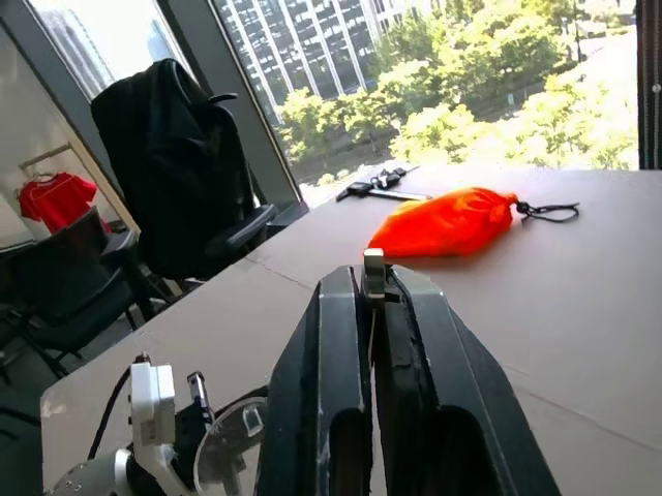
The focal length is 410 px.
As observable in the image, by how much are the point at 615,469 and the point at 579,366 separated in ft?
0.27

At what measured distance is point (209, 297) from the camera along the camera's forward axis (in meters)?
0.75

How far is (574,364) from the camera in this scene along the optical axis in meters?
0.34

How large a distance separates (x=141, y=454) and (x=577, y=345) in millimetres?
348

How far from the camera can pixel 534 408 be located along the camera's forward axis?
0.32 metres

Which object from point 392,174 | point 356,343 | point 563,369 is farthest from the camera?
point 392,174

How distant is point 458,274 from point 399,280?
16.85 inches

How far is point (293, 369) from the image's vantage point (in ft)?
0.22

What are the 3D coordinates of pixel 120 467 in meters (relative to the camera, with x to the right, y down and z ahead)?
(-0.137, 0.142, 0.274)

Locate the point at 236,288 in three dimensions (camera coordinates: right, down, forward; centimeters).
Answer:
(-15.6, 6.1, 72.0)

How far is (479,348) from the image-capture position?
0.07 meters

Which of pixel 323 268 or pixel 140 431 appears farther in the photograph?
pixel 323 268

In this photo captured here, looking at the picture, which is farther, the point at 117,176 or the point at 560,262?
the point at 117,176

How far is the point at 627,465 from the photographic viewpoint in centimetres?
27.3

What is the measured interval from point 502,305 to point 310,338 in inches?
15.73

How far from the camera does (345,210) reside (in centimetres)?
79.0

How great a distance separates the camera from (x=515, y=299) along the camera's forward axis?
42.3cm

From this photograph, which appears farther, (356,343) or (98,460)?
(98,460)

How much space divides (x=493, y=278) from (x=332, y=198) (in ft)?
1.52

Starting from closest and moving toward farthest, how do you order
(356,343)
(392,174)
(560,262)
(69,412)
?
1. (356,343)
2. (560,262)
3. (69,412)
4. (392,174)

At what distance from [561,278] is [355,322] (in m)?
0.42

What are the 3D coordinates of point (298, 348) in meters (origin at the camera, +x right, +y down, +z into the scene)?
(-0.005, 0.016, 0.070)

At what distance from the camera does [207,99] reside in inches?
38.47
